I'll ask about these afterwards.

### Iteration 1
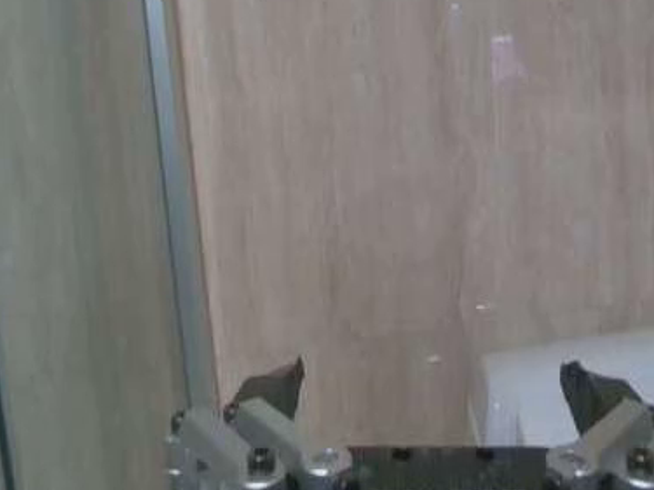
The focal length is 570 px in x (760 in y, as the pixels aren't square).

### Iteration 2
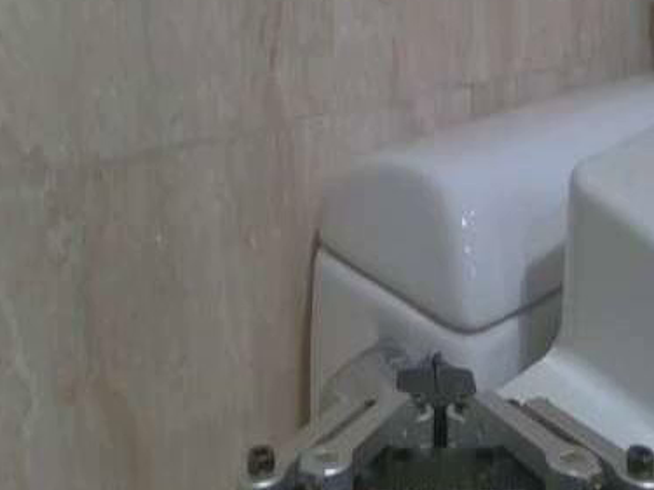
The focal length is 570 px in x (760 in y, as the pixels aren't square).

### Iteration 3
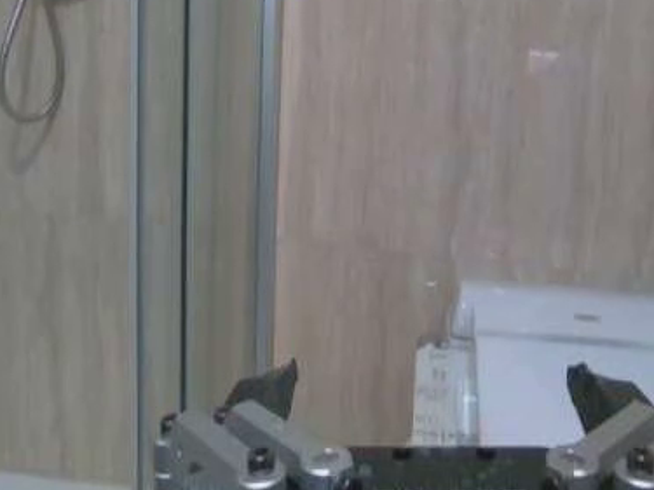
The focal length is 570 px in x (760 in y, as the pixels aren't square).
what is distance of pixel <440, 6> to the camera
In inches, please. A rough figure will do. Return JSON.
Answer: {"value_in": 43}
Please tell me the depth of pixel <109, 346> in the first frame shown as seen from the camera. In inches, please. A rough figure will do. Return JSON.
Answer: {"value_in": 29}
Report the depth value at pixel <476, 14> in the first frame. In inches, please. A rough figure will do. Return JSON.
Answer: {"value_in": 30}
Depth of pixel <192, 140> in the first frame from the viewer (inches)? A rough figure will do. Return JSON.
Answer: {"value_in": 33}
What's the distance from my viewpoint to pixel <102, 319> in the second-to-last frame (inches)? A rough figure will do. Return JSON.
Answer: {"value_in": 15}
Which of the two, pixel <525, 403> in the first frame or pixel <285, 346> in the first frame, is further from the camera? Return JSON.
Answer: {"value": "pixel <285, 346> in the first frame"}
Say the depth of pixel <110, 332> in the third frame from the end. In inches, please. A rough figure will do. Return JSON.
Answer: {"value_in": 30}
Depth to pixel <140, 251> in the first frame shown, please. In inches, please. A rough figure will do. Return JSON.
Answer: {"value_in": 32}
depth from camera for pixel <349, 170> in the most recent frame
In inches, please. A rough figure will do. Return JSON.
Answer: {"value_in": 46}
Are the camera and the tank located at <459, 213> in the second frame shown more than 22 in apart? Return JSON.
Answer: {"value": false}
